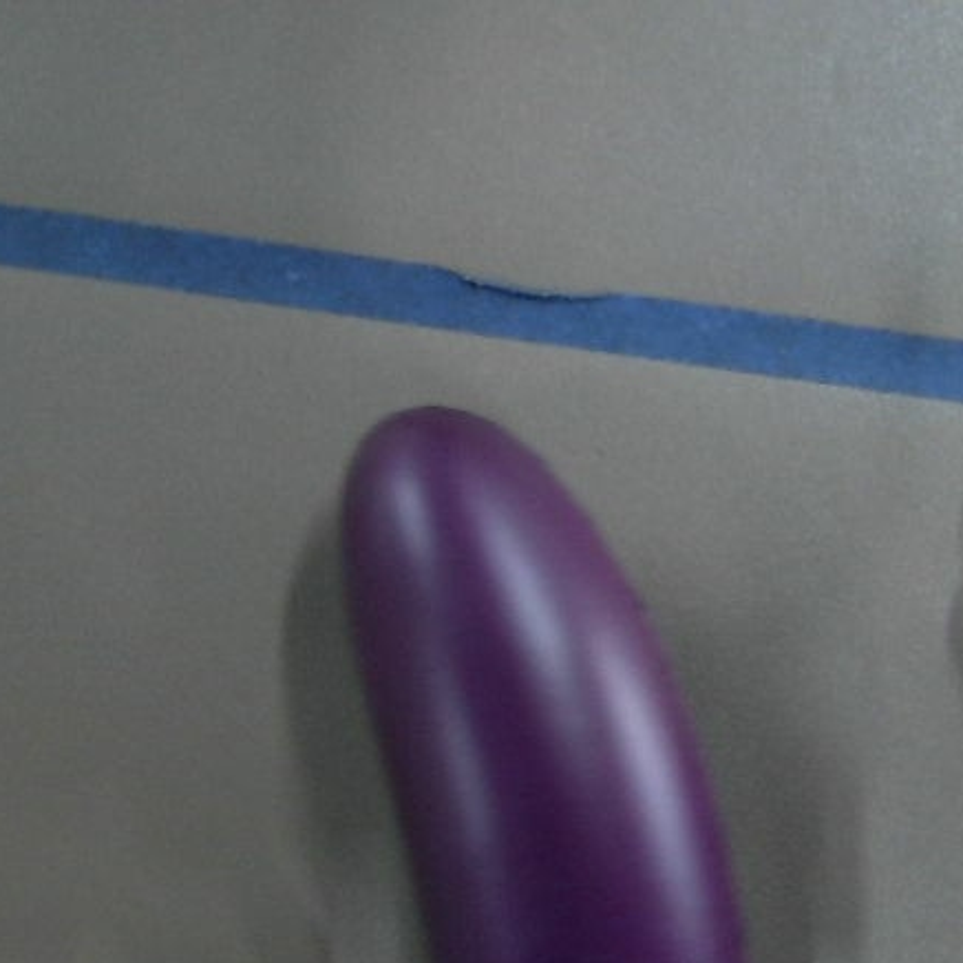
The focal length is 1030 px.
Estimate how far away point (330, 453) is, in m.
0.16
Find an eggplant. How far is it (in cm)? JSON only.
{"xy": [570, 862], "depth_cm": 13.6}
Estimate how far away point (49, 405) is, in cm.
16.2
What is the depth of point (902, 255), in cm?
16.4
